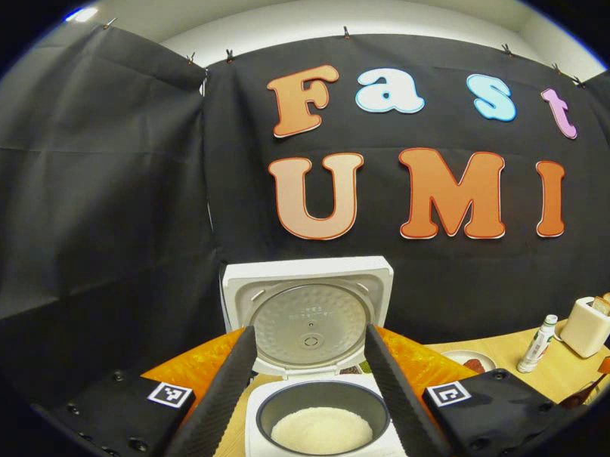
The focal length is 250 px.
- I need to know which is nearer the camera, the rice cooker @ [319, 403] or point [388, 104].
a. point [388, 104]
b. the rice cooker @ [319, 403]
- b
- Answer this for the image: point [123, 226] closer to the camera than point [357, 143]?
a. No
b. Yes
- b
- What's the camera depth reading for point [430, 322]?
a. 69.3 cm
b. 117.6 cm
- a
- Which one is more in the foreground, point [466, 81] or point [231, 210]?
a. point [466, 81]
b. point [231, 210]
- a
